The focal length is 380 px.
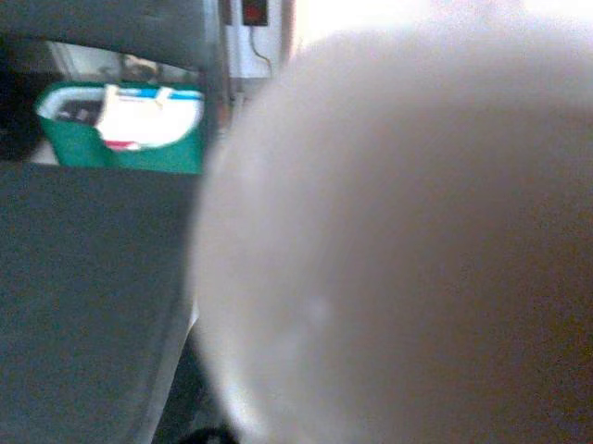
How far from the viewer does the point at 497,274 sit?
99 mm

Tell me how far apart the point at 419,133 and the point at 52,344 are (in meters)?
0.375

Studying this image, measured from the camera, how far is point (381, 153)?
118mm

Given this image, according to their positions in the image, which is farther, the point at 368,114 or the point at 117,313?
the point at 117,313

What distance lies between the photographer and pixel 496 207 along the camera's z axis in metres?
0.107

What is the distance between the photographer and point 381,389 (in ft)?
0.299

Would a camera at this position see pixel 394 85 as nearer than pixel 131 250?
Yes

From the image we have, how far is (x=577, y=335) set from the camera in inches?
3.63

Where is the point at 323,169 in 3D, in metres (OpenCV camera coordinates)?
(0.007, -0.018, 0.124)

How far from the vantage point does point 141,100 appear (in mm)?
910

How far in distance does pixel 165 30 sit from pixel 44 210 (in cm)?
27.3

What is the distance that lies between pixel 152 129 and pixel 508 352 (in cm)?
89.8

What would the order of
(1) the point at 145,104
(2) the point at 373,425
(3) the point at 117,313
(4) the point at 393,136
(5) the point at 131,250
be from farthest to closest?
1. (1) the point at 145,104
2. (5) the point at 131,250
3. (3) the point at 117,313
4. (4) the point at 393,136
5. (2) the point at 373,425

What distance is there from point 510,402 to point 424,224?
4.8 cm

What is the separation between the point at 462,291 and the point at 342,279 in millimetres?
32

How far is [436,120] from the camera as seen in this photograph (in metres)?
0.121

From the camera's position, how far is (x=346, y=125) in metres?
0.127

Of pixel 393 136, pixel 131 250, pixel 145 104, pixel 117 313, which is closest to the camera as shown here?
pixel 393 136

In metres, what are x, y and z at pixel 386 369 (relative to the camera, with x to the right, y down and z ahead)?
(0.021, 0.036, 0.093)

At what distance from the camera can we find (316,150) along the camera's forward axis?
0.424 feet

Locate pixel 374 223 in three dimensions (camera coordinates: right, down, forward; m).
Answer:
(0.021, 0.000, 0.109)

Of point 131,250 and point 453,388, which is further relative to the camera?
point 131,250

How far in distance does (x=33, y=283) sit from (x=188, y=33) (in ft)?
0.969
